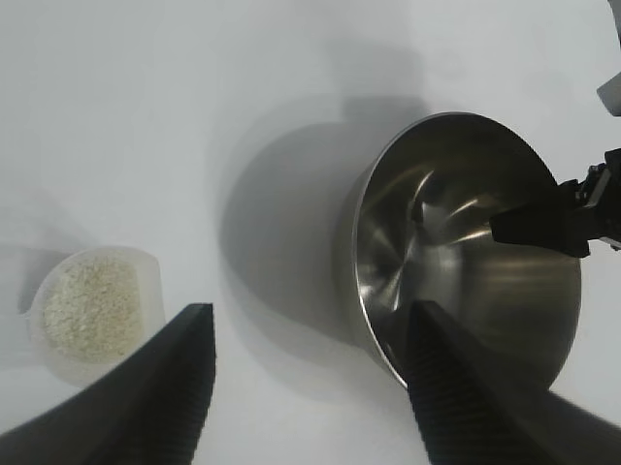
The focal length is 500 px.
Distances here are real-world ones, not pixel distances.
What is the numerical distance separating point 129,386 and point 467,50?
492 millimetres

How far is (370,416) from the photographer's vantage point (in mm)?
383

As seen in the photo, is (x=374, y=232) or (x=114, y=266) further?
(x=374, y=232)

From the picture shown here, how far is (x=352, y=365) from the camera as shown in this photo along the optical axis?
383mm

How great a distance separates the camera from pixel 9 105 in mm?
306

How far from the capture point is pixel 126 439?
0.225 ft

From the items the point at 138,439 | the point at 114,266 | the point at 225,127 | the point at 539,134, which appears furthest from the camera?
the point at 539,134

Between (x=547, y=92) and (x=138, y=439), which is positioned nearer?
(x=138, y=439)

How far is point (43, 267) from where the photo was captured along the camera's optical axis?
301mm

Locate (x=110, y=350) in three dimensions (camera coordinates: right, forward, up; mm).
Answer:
(-119, 291, -75)

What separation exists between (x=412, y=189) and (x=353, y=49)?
138 mm

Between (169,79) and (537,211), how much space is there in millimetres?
270

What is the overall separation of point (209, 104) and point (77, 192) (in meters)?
0.110

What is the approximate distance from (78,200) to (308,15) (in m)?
0.236

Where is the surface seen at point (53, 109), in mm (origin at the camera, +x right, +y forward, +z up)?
(-165, 317, 69)

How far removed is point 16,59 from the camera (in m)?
0.313

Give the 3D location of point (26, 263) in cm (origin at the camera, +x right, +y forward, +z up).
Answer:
(-17.1, 29.7, -2.6)

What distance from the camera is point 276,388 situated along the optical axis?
1.164ft

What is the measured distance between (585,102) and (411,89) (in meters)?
0.244

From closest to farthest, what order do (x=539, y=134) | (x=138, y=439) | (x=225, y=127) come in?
1. (x=138, y=439)
2. (x=225, y=127)
3. (x=539, y=134)

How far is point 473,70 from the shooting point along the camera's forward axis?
498mm

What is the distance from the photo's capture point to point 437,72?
0.474 meters

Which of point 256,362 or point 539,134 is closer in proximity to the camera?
point 256,362
